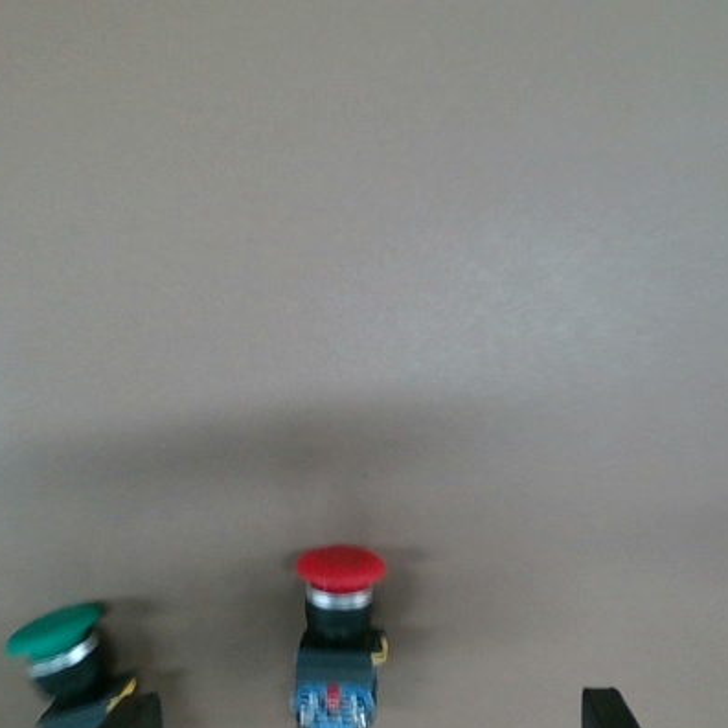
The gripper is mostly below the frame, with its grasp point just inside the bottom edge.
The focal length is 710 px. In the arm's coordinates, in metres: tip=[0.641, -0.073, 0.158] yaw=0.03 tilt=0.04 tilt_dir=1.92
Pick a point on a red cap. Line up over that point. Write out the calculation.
Red cap: at (335, 568)
Spot straight below the gripper: (397, 546)
Gap right in the picture ≈ -0.026 m
Gap up in the picture ≈ -0.005 m
Picture right, in the arm's axes = (cos(yaw), sin(yaw)) = (cos(0.03), sin(0.03)) = (1.000, 0.030)
Picture up, in the arm's axes = (-sin(yaw), cos(yaw)) = (-0.030, 1.000)
Move = gap right · picture right + gap up · picture up = -0.026 · (1.000, 0.030) + (-0.005) · (-0.030, 1.000) = (-0.026, -0.006) m
Goal = tip + move = (0.641, -0.073) + (-0.026, -0.006) = (0.615, -0.079) m
Distance to move = √((-0.026)² + (-0.006)²) = 0.027 m
Lined up already (within 0.02 m)? 0.027 ≥ 0.02, so no
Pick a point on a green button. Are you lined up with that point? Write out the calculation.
Green button: at (50, 635)
Spot straight below the gripper: (397, 546)
Gap right in the picture ≈ -0.148 m
Gap up in the picture ≈ -0.031 m
Picture right, in the arm's axes = (cos(yaw), sin(yaw)) = (cos(0.03), sin(0.03)) = (1.000, 0.030)
Picture up, in the arm's axes = (-sin(yaw), cos(yaw)) = (-0.030, 1.000)
Move = gap right · picture right + gap up · picture up = -0.148 · (1.000, 0.030) + (-0.031) · (-0.030, 1.000) = (-0.147, -0.035) m
Goal = tip + move = (0.641, -0.073) + (-0.147, -0.035) = (0.494, -0.108) m
Distance to move = √((-0.147)² + (-0.035)²) = 0.151 m
Lined up (within 0.02 m)? 0.151 ≥ 0.02, so no
